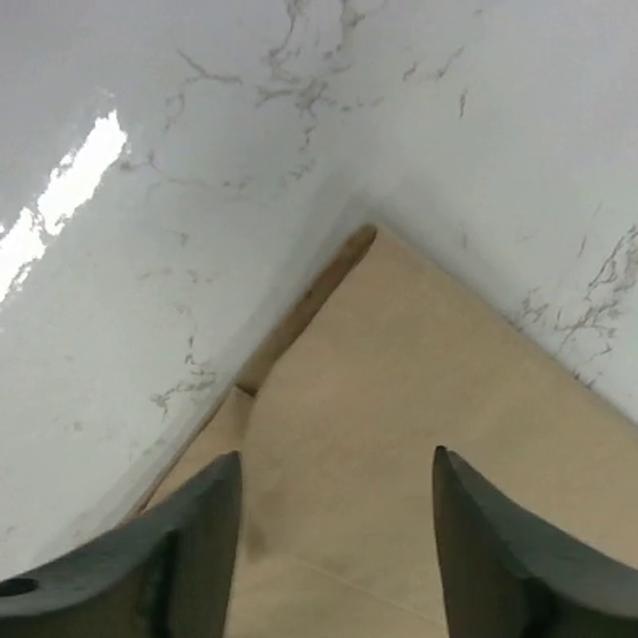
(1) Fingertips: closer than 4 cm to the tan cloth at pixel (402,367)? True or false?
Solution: false
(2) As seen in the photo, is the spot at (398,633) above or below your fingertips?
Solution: below
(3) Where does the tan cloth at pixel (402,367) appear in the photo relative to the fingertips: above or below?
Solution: above
